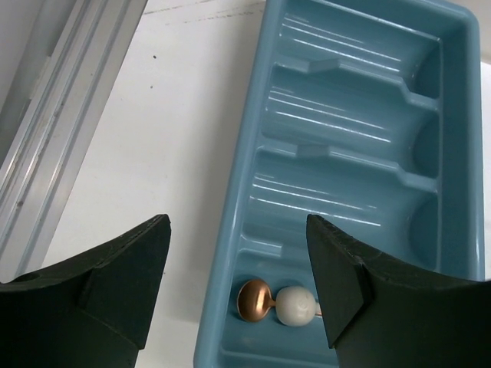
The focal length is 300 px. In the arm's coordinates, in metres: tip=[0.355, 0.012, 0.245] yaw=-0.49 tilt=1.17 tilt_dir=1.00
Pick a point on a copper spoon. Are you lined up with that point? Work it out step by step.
Copper spoon: at (255, 299)
Going straight down, the gripper lands at: (213, 246)
Gap right in the image ≈ 0.053 m
Gap up in the image ≈ -0.055 m
Image right, in the arm's axes = (cos(yaw), sin(yaw)) = (cos(-0.49), sin(-0.49)) = (0.882, -0.471)
Image up, in the arm's axes = (-sin(yaw), cos(yaw)) = (0.471, 0.882)
Move = gap right × image right + gap up × image up = 0.053 × (0.882, -0.471) + (-0.055) × (0.471, 0.882) = (0.021, -0.073) m
Target = tip + move = (0.355, 0.012) + (0.021, -0.073) = (0.376, -0.061) m
Length of the move = √(0.021² + (-0.073)²) = 0.076 m
Lined up (within 0.02 m)? 0.076 ≥ 0.02, so no
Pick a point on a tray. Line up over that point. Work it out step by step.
Tray: at (360, 134)
Going straight down, the gripper lands at: (213, 246)
Gap right in the image ≈ 0.216 m
Gap up in the image ≈ 0.167 m
Image right, in the arm's axes = (cos(yaw), sin(yaw)) = (cos(-0.49), sin(-0.49)) = (0.882, -0.471)
Image up, in the arm's axes = (-sin(yaw), cos(yaw)) = (0.471, 0.882)
Move = gap right × image right + gap up × image up = 0.216 × (0.882, -0.471) + 0.167 × (0.471, 0.882) = (0.269, 0.046) m
Target = tip + move = (0.355, 0.012) + (0.269, 0.046) = (0.624, 0.058) m
Length of the move = √(0.269² + 0.046²) = 0.273 m
Already lined up (within 0.02 m)? 0.273 ≥ 0.02, so no
